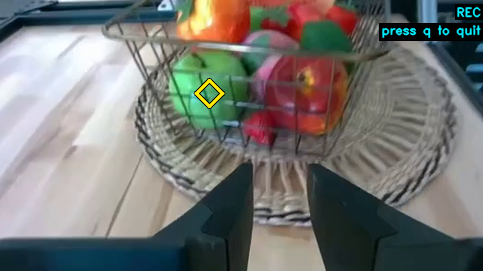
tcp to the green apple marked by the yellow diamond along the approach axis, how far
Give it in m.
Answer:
0.167 m forward.
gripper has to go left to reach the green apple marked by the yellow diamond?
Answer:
yep
